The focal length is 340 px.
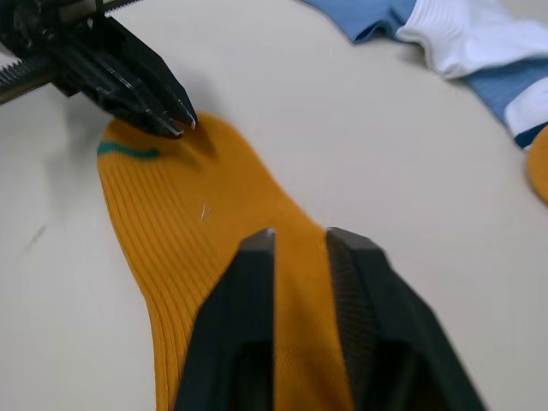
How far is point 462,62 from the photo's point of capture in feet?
0.71

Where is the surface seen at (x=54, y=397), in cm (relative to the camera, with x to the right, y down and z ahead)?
(-7.5, 6.6, 11.4)

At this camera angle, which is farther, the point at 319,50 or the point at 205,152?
the point at 319,50

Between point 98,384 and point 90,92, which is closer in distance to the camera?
point 98,384

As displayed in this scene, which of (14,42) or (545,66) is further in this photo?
(545,66)

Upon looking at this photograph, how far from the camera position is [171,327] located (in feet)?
0.41

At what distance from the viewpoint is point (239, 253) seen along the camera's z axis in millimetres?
79

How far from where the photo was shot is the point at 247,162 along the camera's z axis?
0.581 feet

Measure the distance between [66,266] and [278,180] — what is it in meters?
0.10

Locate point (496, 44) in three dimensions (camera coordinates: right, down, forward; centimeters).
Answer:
(15.2, -11.0, 22.4)

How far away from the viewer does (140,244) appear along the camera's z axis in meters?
0.15

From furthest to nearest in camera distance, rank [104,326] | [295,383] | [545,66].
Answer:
1. [545,66]
2. [104,326]
3. [295,383]

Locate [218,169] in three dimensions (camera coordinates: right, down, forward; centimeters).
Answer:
(-2.8, -1.9, 17.4)

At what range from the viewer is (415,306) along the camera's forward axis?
0.215ft

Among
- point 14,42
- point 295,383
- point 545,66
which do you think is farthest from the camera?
point 545,66

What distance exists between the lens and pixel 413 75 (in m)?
0.23

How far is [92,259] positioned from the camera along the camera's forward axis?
148mm

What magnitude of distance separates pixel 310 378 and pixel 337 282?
0.04 meters

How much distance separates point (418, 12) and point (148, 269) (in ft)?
0.85

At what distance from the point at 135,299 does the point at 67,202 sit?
0.07 meters

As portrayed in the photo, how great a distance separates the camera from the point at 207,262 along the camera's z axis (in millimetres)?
140

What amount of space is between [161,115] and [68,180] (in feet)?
0.22

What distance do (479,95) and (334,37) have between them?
119 mm
